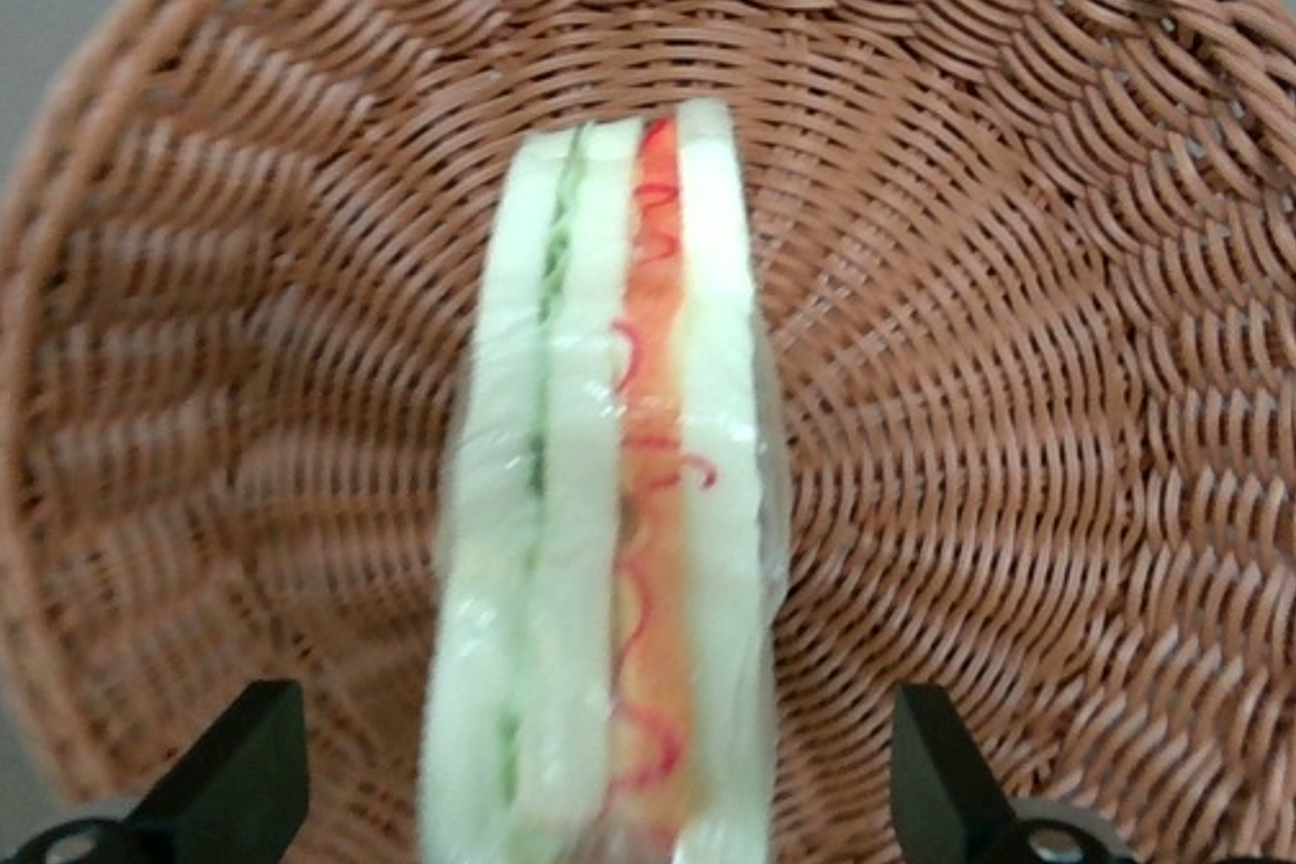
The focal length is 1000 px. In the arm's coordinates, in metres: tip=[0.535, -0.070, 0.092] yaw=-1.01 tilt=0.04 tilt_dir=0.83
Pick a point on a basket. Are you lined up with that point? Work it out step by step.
Basket: at (1094, 315)
Where the gripper would land: (606, 700)
Gap right in the picture ≈ 0.109 m
Gap up in the picture ≈ 0.058 m
Picture right, in the arm's axes = (cos(yaw), sin(yaw)) = (cos(-1.01), sin(-1.01)) = (0.532, -0.847)
Picture up, in the arm's axes = (-sin(yaw), cos(yaw)) = (0.847, 0.532)
Move = gap right × picture right + gap up × picture up = 0.109 × (0.532, -0.847) + 0.058 × (0.847, 0.532) = (0.107, -0.061) m
Target = tip + move = (0.535, -0.070) + (0.107, -0.061) = (0.642, -0.131) m
Length of the move = √(0.107² + (-0.061)²) = 0.123 m
Lined up (within 0.02 m)? 0.123 ≥ 0.02, so no
